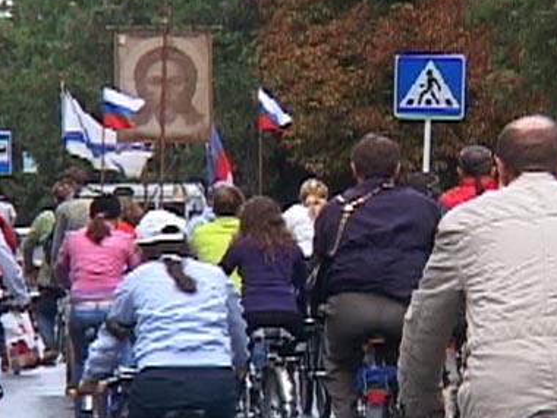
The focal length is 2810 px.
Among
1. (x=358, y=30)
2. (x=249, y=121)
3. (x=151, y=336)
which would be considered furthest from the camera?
(x=249, y=121)

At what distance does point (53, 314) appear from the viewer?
28753 mm

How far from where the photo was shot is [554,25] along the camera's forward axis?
2420cm

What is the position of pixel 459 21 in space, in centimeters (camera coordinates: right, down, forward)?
(298, -309, 4654)

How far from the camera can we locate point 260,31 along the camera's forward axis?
194 feet

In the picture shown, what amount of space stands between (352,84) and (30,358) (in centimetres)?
3132

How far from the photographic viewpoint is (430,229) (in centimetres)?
1442

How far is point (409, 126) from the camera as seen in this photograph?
51.9 m

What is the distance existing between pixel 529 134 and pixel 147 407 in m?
2.92

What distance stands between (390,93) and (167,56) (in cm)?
1981

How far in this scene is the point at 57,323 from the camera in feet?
93.3

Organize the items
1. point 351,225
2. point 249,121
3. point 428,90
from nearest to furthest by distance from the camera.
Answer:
point 351,225, point 428,90, point 249,121

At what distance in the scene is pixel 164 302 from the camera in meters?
11.4

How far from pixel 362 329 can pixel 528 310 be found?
19.7 feet

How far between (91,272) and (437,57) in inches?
249

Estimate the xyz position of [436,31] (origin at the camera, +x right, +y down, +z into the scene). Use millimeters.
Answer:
(2719, -3062, 48685)

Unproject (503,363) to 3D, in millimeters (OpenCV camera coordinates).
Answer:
(663, 454, 8292)

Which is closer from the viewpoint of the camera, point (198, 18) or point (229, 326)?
point (229, 326)

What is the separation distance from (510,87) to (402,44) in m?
22.5

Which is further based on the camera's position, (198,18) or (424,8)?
(198,18)

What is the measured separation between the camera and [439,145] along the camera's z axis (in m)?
51.3

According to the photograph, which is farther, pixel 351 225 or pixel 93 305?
pixel 93 305

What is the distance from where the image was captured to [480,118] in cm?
4902
